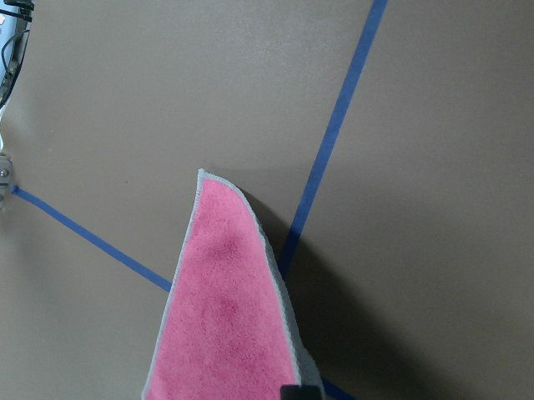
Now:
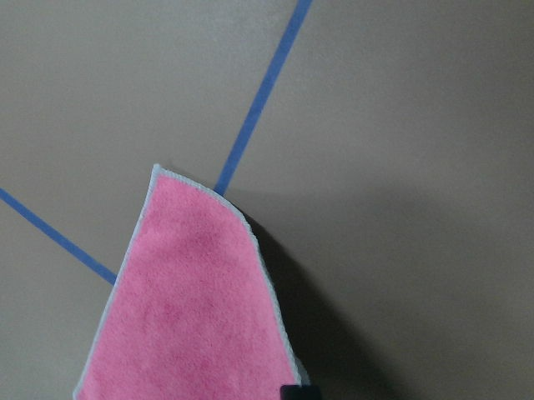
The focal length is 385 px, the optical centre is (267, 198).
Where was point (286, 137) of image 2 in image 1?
[367, 153]
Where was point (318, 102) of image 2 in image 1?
[398, 116]
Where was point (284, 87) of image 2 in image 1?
[360, 103]
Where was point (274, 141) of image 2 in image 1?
[354, 157]
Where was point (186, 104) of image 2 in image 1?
[259, 129]
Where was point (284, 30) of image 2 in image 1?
[356, 48]
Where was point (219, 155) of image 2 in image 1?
[298, 175]
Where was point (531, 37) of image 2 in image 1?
out of view
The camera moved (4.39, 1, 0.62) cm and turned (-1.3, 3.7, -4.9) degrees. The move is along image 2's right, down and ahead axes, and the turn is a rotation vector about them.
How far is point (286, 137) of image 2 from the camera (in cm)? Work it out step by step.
Same point in image 1: (367, 153)
Lens distortion: small
Without the rotation = (367, 153) rotated by (1.3, -3.7, 4.9) degrees = (345, 152)
Parallax in x = 345 - 286 = 59 px
Pixels from centre = 345 - 267 = 78 px
Depth = (focal length * move right - pixels from centre * move ahead) / parallax = (385 * 4.39 - 78 * 0.62) / 59 = (1690.15 - 48.36) / 59 = 1641.79 / 59 = 27.8 cm
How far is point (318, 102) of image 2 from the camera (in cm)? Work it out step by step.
Same point in image 1: (398, 116)
Lens distortion: small
Without the rotation = (398, 116) rotated by (1.3, -3.7, 4.9) degrees = (378, 119)
Parallax in x = 378 - 318 = 60 px
Pixels from centre = 378 - 267 = 111 px
Depth = (focal length * move right - pixels from centre * move ahead) / parallax = (385 * 4.39 - 111 * 0.62) / 60 = (1690.15 - 68.82) / 60 = 1621.33 / 60 = 27.0 cm
